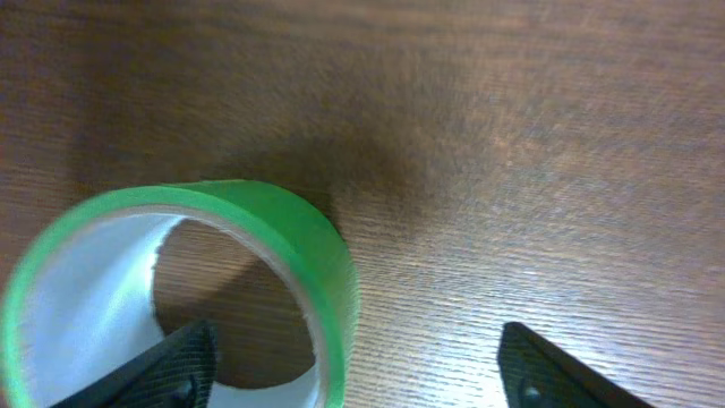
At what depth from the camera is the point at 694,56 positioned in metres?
0.123

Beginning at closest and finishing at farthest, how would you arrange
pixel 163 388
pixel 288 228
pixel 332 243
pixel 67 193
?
pixel 163 388 → pixel 288 228 → pixel 332 243 → pixel 67 193

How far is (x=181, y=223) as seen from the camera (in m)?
0.140

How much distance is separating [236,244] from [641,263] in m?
0.148

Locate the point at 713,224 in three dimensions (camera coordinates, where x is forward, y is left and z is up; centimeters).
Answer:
(12.7, -12.4, -0.8)

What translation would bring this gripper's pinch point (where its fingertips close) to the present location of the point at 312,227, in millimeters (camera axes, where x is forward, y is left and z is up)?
(19, 14, 27)

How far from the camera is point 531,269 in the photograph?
0.437ft

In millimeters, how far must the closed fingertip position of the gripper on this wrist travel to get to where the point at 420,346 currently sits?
53

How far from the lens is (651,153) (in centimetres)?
12.7

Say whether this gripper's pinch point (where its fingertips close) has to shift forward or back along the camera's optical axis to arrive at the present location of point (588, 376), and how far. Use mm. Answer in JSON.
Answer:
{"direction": "back", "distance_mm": 30}

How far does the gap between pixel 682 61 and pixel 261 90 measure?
145 millimetres

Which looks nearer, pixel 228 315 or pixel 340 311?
pixel 340 311

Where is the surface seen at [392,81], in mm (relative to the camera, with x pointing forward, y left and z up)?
(130, -12, 43)

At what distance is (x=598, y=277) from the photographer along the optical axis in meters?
0.132

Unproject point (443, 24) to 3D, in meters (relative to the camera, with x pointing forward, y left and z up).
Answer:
(0.127, -0.029, 0.062)

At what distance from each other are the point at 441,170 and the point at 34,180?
15.7cm

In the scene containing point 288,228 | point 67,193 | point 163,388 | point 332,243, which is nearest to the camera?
point 163,388

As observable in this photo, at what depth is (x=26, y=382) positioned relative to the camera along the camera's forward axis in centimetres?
9.4

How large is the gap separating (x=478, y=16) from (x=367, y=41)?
0.128 ft

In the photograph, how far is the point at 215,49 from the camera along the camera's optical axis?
133mm

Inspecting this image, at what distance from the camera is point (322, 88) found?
0.132m

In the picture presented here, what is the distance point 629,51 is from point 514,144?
4.9 centimetres

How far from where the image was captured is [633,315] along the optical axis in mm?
132

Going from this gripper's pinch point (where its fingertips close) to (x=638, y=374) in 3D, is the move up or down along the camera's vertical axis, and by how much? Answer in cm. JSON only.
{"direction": "down", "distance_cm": 2.8}

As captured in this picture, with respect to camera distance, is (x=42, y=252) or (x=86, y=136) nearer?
(x=42, y=252)

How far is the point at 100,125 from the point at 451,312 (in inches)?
5.92

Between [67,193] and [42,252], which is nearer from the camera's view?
[42,252]
